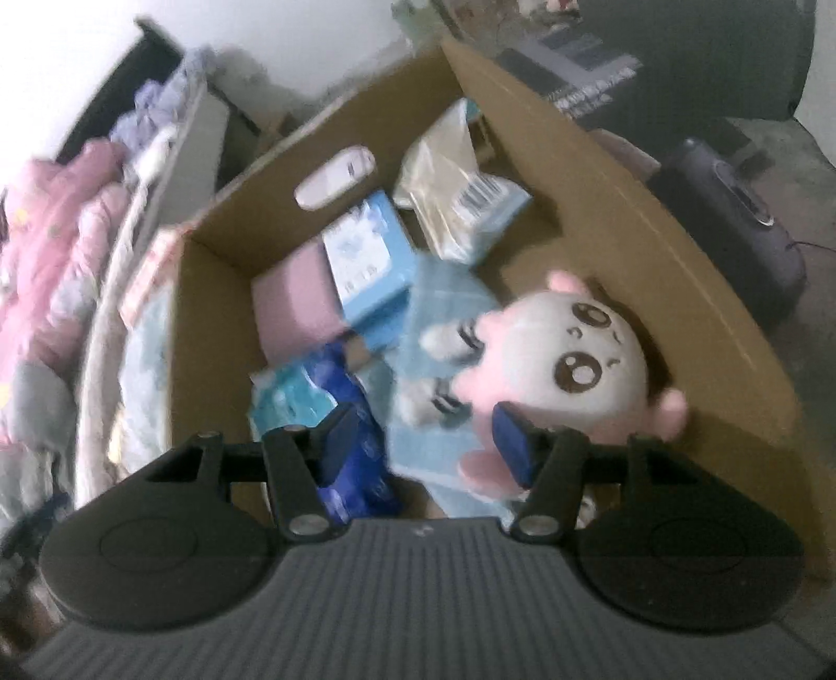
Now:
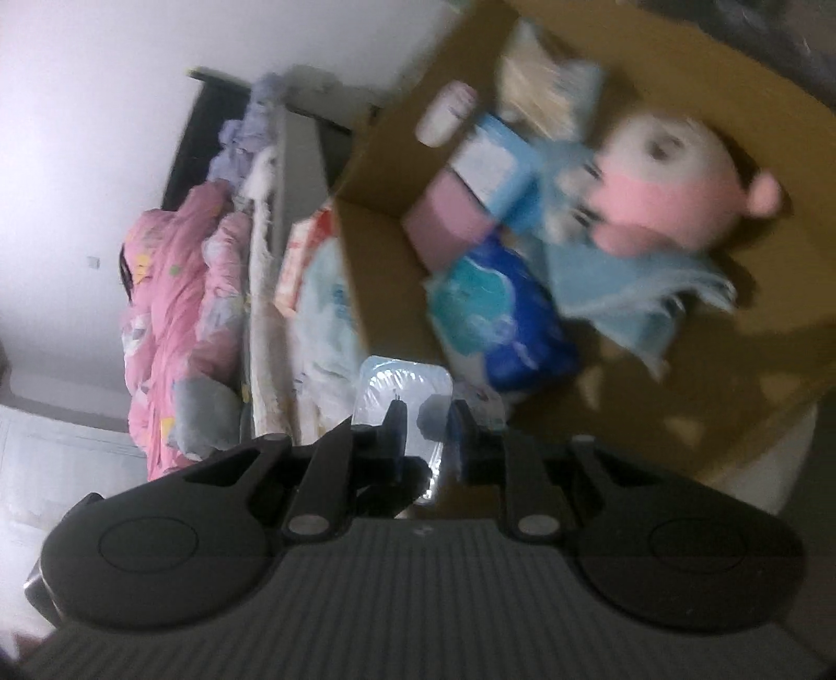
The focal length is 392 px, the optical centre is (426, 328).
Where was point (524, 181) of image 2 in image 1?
[393, 291]
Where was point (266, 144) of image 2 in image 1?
[172, 121]
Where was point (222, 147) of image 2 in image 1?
[135, 107]
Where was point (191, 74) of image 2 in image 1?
[137, 21]
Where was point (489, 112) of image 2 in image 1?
[384, 189]
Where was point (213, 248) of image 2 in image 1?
[87, 218]
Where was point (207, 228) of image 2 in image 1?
[91, 191]
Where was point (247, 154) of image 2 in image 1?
[152, 125]
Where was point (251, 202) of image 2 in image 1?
[137, 180]
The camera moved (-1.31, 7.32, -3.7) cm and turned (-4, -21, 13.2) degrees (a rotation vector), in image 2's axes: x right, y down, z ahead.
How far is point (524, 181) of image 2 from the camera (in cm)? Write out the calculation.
Same point in image 1: (393, 291)
Lens distortion: too large to triangulate
Depth: about 30.4 cm
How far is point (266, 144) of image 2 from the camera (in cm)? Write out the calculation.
Same point in image 1: (172, 121)
Lens distortion: too large to triangulate
Depth: about 125.9 cm
